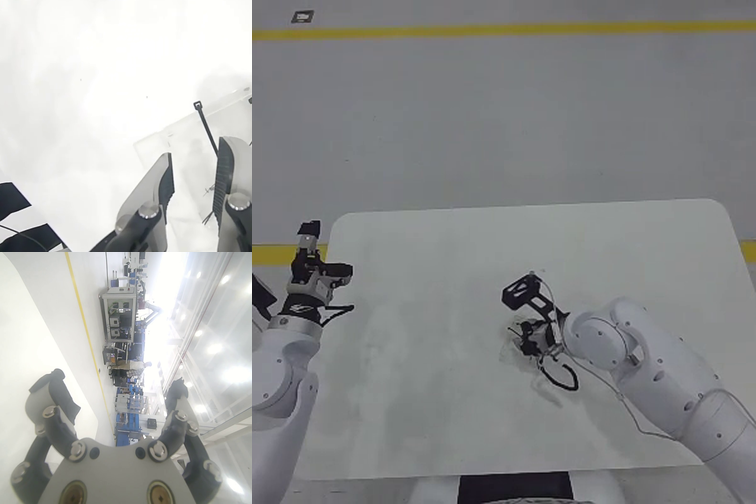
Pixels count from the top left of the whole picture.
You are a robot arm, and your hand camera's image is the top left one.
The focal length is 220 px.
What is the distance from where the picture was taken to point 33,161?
1.018ft

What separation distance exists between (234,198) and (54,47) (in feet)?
0.800

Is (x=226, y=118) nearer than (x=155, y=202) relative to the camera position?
No

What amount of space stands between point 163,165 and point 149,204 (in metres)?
0.024

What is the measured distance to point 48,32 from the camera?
0.868 feet

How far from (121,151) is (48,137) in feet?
0.342

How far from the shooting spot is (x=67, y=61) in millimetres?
253

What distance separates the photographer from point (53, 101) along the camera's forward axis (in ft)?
0.898

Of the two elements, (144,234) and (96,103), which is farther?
(96,103)

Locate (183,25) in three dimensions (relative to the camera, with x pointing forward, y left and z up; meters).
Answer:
(0.171, -0.047, 0.078)

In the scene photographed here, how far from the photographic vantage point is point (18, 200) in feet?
3.733

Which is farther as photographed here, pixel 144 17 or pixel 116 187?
pixel 116 187

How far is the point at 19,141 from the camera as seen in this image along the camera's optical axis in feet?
1.056

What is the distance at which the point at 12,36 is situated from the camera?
0.299 metres

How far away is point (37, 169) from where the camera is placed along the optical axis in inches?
12.17

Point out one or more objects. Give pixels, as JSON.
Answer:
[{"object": "zip tie", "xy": [203, 122]}]

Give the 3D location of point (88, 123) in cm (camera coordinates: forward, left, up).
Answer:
(24.7, 3.5, 0.1)
